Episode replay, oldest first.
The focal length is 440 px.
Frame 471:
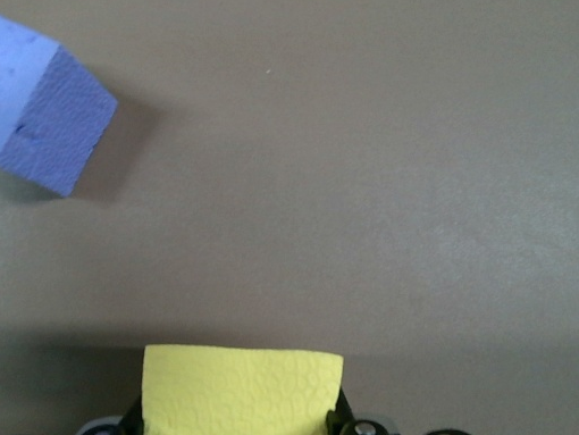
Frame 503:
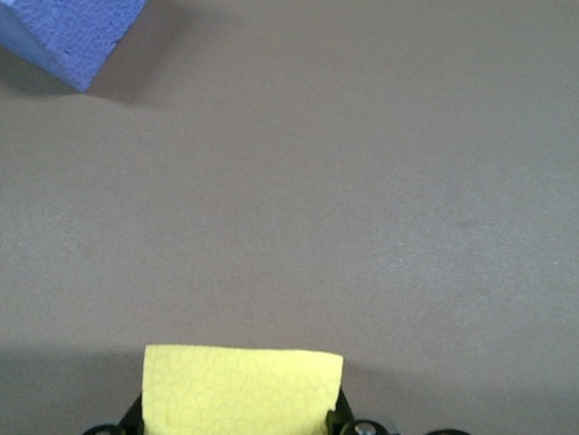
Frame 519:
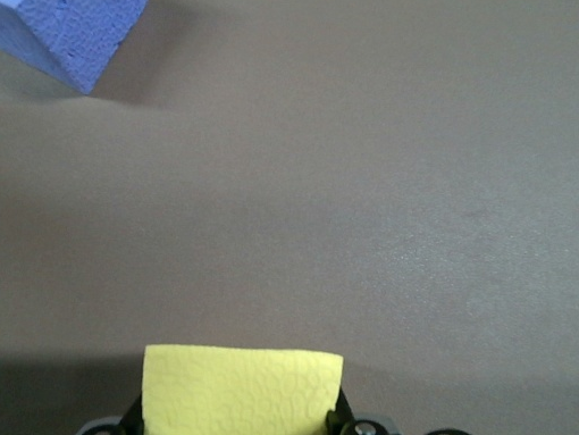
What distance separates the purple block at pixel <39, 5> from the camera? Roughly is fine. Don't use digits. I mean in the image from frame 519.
Sixteen centimetres
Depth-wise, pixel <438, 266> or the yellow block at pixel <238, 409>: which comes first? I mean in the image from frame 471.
The yellow block at pixel <238, 409>
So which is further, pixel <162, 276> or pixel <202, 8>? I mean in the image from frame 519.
Pixel <202, 8>
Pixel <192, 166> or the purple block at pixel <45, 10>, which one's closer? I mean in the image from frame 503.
The purple block at pixel <45, 10>
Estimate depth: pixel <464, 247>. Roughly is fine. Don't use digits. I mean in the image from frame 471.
Twenty-two centimetres
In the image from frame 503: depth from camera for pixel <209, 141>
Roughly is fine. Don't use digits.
Twenty-one centimetres
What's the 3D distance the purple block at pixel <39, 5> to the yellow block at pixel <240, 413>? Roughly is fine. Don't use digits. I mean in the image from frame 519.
Sixteen centimetres
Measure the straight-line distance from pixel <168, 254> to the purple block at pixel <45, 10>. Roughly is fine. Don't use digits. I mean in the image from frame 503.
Eleven centimetres
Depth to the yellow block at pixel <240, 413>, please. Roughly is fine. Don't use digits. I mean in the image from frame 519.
Twelve centimetres
